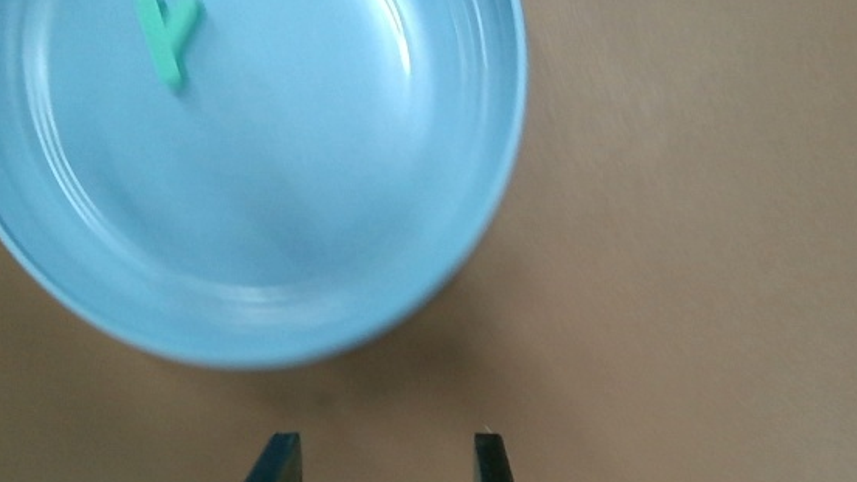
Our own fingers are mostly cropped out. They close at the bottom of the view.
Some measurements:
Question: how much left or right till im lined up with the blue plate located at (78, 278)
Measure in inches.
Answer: 4.5 in left.

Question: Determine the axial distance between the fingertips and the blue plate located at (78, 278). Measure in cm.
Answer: About 5.4 cm.

